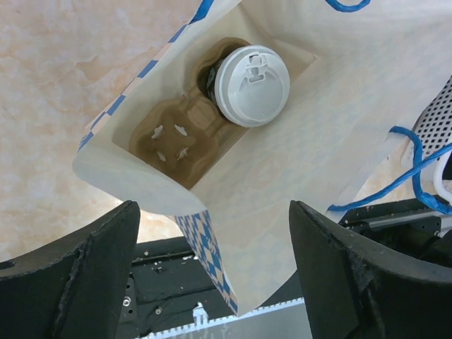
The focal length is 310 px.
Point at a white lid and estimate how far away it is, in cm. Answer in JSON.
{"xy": [253, 74], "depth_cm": 33.2}
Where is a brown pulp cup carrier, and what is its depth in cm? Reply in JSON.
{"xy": [184, 134], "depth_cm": 40.8}
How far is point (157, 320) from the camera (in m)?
0.462
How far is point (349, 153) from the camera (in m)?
0.236
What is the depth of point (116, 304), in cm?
11.5
